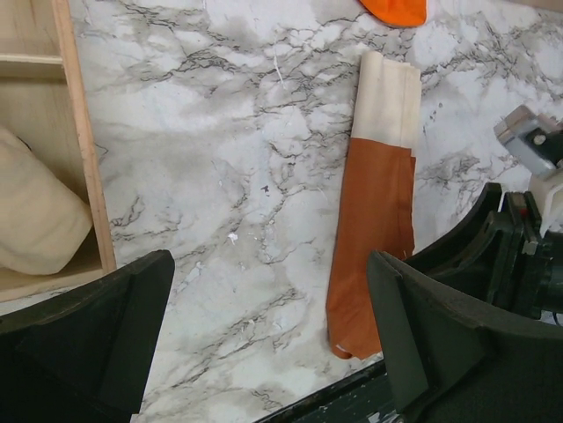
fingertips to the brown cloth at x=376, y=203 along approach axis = 0.136 m
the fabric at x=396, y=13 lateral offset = 0.108 m to the right
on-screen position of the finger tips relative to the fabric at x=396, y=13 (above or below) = Below
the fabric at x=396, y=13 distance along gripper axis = 0.257 m
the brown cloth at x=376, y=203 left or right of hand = Right
